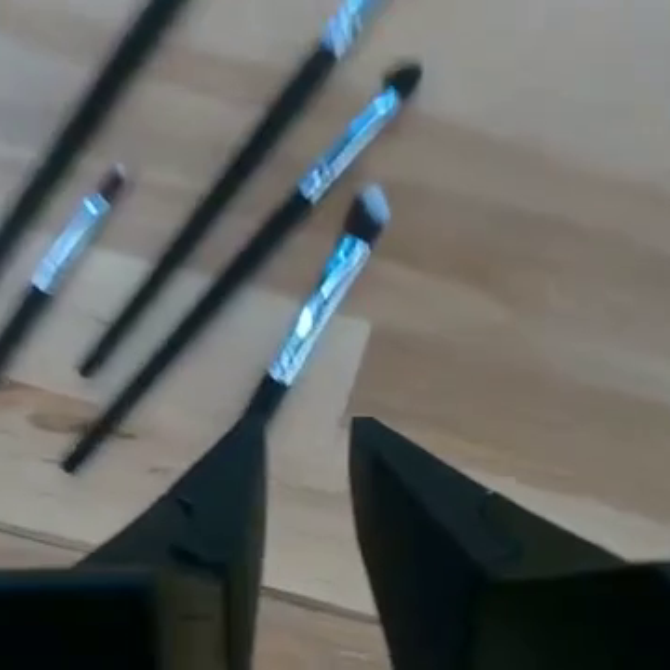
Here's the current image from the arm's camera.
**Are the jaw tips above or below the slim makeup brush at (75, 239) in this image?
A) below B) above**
A) below

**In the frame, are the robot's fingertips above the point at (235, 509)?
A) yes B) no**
A) yes

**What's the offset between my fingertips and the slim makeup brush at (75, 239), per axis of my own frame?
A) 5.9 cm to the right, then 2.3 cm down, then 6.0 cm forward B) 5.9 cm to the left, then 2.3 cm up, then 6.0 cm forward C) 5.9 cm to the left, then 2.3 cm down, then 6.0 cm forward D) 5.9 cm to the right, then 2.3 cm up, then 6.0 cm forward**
B) 5.9 cm to the left, then 2.3 cm up, then 6.0 cm forward

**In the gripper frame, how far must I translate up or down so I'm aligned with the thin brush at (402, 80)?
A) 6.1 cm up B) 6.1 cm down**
A) 6.1 cm up

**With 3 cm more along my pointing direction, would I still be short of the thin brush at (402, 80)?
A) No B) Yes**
B) Yes

